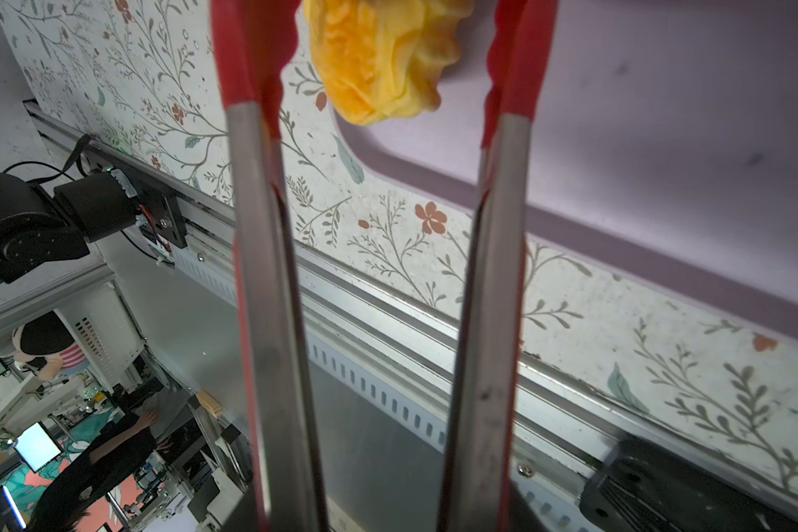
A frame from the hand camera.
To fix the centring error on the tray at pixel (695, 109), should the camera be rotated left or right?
right
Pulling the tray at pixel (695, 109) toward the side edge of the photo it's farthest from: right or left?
left
